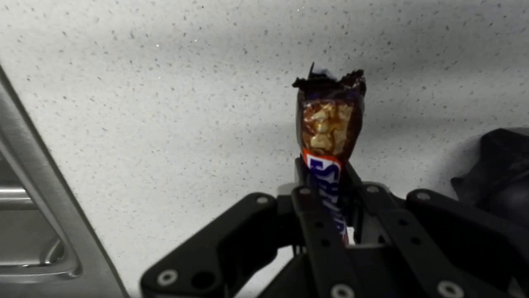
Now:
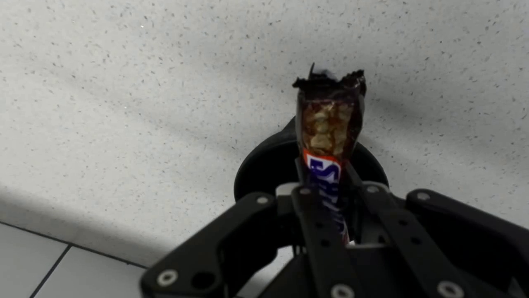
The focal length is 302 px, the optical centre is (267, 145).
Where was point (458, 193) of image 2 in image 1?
out of view
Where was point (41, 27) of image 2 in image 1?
[232, 154]
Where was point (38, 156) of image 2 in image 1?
hidden
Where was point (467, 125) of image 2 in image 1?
out of view
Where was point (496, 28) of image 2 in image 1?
out of view
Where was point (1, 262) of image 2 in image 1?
out of view
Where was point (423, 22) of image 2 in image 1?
out of view
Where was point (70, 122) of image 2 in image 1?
hidden
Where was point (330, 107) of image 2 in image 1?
moved
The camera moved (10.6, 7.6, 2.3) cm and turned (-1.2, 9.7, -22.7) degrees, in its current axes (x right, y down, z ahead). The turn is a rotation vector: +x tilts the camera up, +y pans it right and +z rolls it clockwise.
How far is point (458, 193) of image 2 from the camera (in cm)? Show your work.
Same point in image 1: out of view, so can't triangulate
Depth by eye: about 29.9 cm
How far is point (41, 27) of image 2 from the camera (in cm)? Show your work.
Same point in image 1: (232, 154)
Lens distortion: small
Corrected for the turn = (232, 154) rotated by (1.2, -9.7, 22.7) degrees = (180, 123)
Shift in x = 180 - 41 = 139 px
Pixels from centre = 180 - 267 = -87 px
Depth = (focal length * move right - pixels from centre * move ahead) / shift = (302 * 10.6 - (-87) * 2.3) / 139 = (3201.2 - (-200.1)) / 139 = 3401.3 / 139 = 24.5 cm
